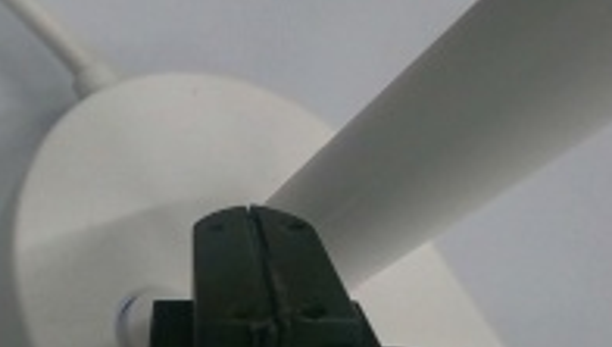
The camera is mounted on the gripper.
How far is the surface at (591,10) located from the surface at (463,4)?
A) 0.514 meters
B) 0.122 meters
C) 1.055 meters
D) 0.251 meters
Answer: D
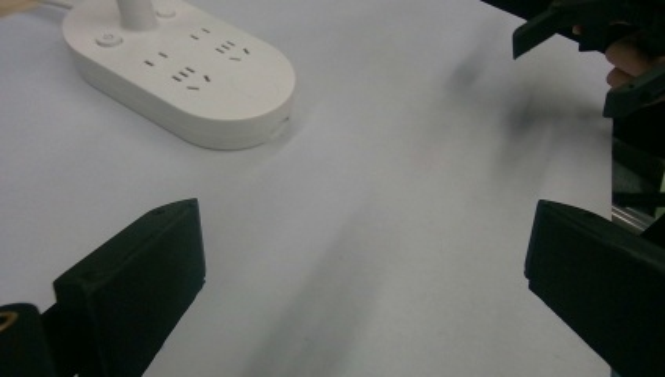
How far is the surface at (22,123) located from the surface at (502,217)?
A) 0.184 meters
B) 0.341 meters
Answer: B
